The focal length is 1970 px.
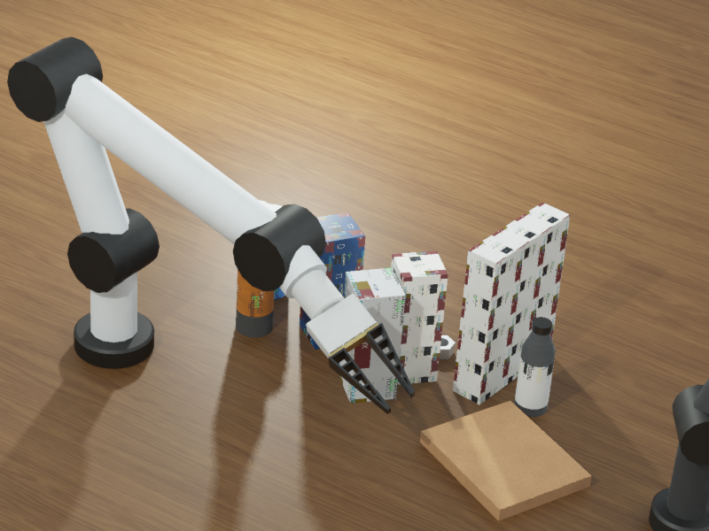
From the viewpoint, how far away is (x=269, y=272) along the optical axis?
9.479 ft

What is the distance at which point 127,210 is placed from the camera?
3.036m

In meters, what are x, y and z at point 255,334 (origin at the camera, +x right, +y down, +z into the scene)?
(-0.158, 0.110, 3.165)

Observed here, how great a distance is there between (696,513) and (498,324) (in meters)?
0.424

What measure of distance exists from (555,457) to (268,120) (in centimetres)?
111.3

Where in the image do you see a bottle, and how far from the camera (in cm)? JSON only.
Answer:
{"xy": [535, 369], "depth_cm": 298.8}

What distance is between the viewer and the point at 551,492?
286.0 centimetres

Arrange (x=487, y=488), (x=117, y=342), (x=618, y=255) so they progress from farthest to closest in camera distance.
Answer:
1. (x=618, y=255)
2. (x=117, y=342)
3. (x=487, y=488)

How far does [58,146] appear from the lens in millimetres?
2937

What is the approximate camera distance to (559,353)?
125.35 inches

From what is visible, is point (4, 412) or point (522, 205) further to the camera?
point (522, 205)

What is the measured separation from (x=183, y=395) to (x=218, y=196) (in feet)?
1.104

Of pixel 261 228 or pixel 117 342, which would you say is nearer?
pixel 261 228

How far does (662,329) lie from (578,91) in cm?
82.5

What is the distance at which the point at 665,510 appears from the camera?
9.239 ft

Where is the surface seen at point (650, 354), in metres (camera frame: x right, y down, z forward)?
(0.479, 0.144, 3.197)

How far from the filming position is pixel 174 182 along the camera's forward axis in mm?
2899

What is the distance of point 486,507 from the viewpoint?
9.333 feet
